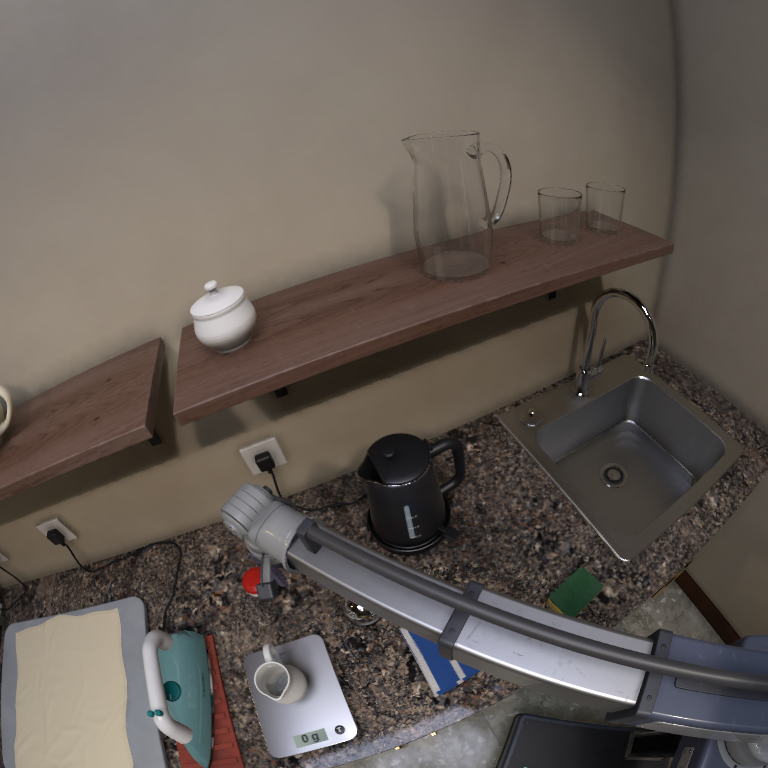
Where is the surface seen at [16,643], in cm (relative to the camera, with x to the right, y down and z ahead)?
(-98.0, 69.2, 57.0)

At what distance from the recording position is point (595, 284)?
3.059 ft

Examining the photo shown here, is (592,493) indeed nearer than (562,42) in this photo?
No

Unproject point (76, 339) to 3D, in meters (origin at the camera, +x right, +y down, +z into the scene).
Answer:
(-0.522, -0.075, 0.534)

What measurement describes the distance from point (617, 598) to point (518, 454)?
1.377 feet

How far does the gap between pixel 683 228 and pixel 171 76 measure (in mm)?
1280

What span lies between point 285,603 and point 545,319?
34.75 inches

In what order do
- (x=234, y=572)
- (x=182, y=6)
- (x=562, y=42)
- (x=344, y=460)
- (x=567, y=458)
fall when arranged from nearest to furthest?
(x=182, y=6)
(x=562, y=42)
(x=234, y=572)
(x=344, y=460)
(x=567, y=458)

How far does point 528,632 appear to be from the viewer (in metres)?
0.270

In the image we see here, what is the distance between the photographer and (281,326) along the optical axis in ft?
1.776

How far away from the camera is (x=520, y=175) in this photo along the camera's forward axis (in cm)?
68.1

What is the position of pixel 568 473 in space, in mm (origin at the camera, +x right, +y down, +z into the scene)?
(527, 255, 1037)

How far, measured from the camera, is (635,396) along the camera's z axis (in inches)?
42.48

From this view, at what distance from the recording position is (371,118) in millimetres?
533

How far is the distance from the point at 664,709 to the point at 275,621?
2.277 feet

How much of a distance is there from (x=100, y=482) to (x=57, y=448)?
0.358m

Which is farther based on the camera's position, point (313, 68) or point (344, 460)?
point (344, 460)

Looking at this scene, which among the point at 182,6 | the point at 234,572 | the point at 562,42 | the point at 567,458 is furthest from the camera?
the point at 567,458

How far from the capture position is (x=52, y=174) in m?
0.383

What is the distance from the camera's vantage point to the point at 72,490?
0.677 meters

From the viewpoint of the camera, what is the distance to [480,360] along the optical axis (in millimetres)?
919

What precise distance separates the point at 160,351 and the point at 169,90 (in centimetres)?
40.5
